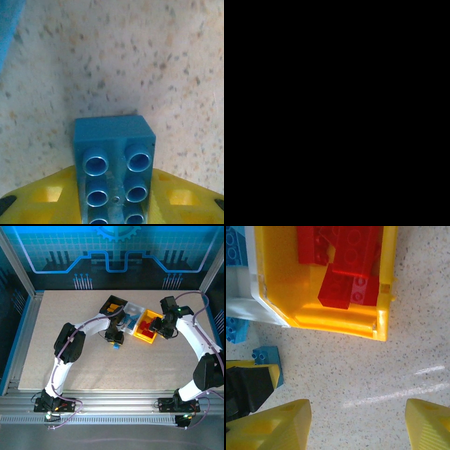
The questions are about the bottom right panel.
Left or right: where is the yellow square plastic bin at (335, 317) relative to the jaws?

left

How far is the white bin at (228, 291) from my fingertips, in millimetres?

257 millimetres

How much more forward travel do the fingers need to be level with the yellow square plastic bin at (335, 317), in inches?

4.8 inches

